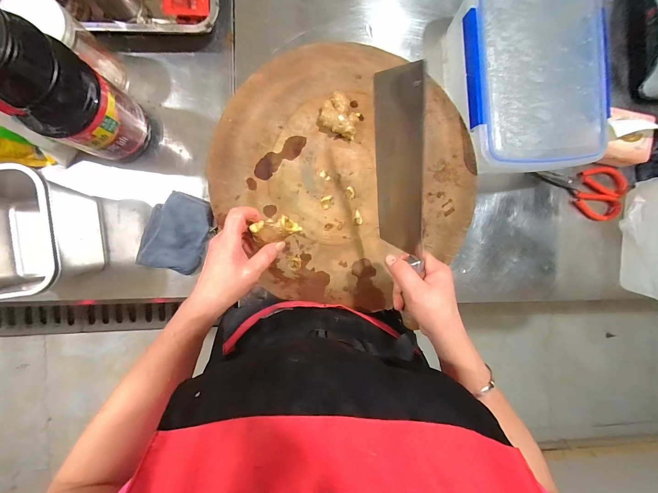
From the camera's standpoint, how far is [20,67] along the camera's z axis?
287 millimetres

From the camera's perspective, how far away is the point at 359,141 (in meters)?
0.450

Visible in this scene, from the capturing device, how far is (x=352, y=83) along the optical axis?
1.417 feet

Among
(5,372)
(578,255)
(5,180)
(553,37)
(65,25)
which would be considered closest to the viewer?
(65,25)

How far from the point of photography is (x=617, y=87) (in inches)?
23.08

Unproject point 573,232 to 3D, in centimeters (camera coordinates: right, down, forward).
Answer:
(54.3, -3.0, 61.8)

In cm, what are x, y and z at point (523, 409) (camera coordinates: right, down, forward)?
(102.4, 86.2, 147.0)

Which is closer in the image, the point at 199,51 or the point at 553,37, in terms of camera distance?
the point at 553,37

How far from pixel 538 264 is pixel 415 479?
1.832 feet

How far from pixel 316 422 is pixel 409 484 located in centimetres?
6.7

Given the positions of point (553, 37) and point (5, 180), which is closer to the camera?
point (553, 37)

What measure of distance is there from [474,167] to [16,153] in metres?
0.759

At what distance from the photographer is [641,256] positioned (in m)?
0.540

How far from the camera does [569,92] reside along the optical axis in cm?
42.0

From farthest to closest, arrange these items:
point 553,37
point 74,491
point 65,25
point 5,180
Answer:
1. point 5,180
2. point 553,37
3. point 65,25
4. point 74,491

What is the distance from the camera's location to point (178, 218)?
48.5cm

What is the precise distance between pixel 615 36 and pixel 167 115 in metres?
0.905

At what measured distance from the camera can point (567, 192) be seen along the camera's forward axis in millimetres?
574

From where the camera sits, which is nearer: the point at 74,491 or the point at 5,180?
the point at 74,491

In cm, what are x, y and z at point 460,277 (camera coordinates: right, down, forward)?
(26.4, 6.2, 56.1)

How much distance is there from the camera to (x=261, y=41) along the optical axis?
19.76 inches

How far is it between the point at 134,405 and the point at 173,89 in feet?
1.628

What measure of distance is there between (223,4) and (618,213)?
33.39 inches
